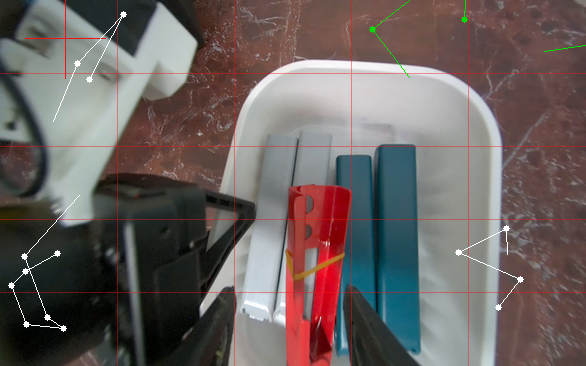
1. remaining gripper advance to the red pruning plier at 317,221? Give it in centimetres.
5.6 cm.
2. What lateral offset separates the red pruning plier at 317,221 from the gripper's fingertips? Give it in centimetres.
Right 1.9 cm.
